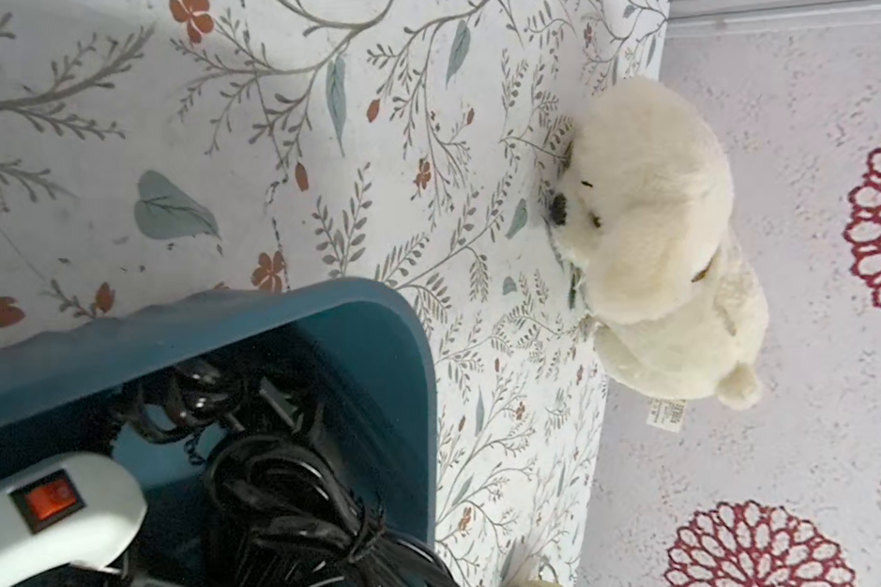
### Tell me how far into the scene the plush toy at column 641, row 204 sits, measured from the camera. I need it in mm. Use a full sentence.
The camera sees the plush toy at column 641, row 204 at a depth of 370 mm.

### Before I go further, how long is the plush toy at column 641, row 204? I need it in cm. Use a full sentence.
The span of the plush toy at column 641, row 204 along its longest direction is 21.6 cm.

